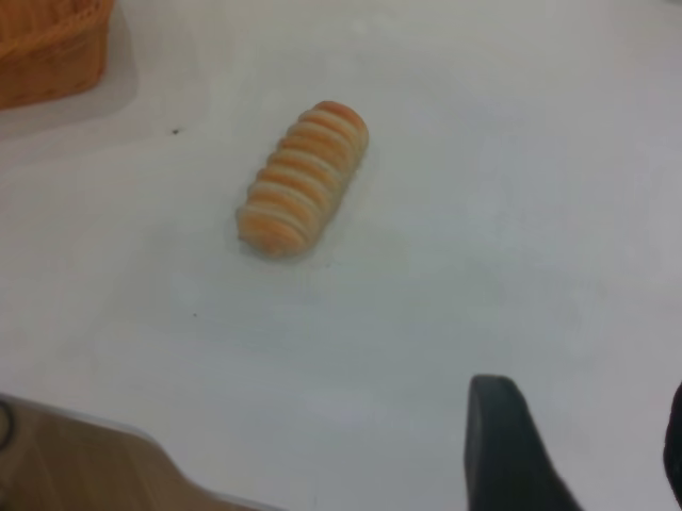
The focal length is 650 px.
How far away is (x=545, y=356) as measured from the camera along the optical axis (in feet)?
1.528

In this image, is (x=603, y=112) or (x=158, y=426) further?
(x=603, y=112)

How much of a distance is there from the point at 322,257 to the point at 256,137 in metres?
0.129

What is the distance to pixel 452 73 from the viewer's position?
1.992 feet

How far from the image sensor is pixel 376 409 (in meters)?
0.437

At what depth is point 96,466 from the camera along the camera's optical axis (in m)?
1.167

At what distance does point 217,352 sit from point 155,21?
344 mm

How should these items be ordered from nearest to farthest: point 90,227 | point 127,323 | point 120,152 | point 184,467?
point 184,467 < point 127,323 < point 90,227 < point 120,152

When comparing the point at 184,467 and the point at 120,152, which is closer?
the point at 184,467

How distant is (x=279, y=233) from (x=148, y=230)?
0.356 feet

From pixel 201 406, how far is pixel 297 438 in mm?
67

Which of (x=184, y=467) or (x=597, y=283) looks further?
(x=597, y=283)

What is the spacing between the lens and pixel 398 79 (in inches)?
23.58

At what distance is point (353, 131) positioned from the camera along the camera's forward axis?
1.680ft

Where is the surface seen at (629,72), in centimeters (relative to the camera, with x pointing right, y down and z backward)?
(28.0, -18.0, -62.5)

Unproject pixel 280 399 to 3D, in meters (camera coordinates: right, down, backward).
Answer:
(-0.037, 0.093, -0.435)

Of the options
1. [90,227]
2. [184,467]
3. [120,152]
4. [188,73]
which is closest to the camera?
[184,467]

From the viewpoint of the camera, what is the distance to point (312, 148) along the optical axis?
19.42 inches

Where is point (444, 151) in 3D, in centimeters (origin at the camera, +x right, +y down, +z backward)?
(9.4, -9.4, -55.8)

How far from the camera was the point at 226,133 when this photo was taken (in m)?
0.551

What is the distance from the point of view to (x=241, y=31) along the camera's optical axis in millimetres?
615

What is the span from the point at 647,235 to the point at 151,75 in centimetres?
44.1

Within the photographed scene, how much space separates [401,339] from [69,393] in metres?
0.226
